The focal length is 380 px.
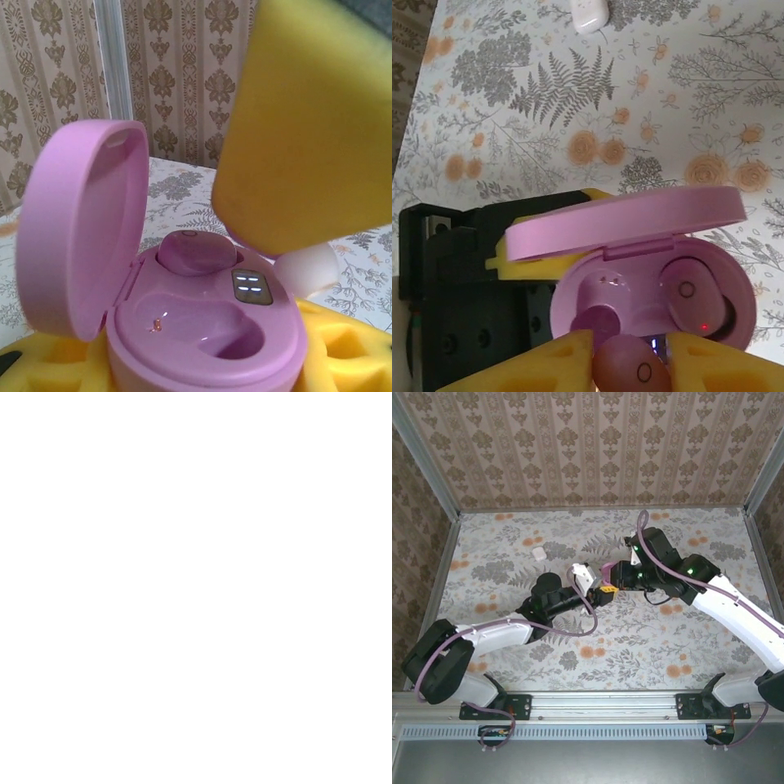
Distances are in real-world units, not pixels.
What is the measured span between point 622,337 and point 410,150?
613mm

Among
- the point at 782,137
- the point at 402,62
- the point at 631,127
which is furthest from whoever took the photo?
the point at 402,62

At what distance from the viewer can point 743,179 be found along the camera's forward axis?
328 millimetres

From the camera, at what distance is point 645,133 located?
0.39m

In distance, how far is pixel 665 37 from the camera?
0.40m

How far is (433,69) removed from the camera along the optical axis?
24.51 inches

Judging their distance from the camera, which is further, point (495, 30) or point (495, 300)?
point (495, 30)

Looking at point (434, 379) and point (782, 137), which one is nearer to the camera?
point (434, 379)

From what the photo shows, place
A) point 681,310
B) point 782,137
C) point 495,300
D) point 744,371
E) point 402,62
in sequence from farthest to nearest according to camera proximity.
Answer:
point 402,62 > point 782,137 > point 495,300 > point 681,310 > point 744,371

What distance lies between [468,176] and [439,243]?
418mm

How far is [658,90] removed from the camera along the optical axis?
39.1 cm

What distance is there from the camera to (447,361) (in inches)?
5.03

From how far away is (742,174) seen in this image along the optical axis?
32.9 cm

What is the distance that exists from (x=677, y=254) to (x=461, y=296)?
7.9 cm

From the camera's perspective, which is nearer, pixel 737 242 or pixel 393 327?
pixel 393 327

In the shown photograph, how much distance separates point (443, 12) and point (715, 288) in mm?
675

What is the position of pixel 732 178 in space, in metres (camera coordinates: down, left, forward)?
(-0.015, -0.130, 0.333)

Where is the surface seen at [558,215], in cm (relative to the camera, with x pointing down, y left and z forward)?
(0.4, 0.6, 8.1)

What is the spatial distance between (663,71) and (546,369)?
14.44 inches

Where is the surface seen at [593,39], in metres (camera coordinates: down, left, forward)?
(-0.182, -0.007, 0.450)

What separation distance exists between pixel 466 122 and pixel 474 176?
8.3 centimetres

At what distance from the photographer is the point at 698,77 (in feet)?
1.21

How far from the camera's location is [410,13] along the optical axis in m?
0.69
